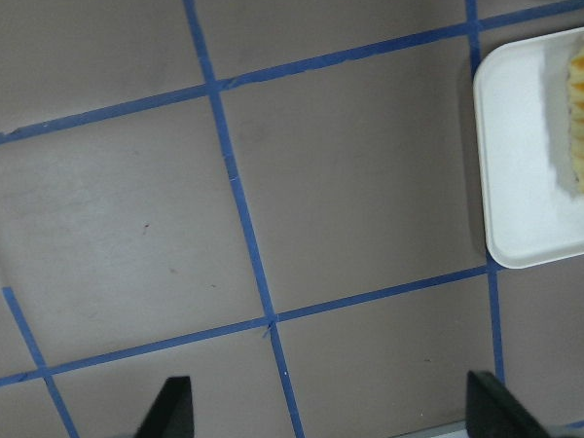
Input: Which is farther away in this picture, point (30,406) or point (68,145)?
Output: point (30,406)
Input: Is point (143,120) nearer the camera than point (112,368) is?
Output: yes
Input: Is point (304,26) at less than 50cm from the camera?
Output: yes
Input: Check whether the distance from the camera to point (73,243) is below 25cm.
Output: no
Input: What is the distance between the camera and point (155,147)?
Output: around 41.6cm
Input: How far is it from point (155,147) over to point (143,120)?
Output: around 2.6cm
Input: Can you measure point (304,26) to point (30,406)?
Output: around 48.8cm
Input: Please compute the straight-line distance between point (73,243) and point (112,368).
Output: around 14.5cm
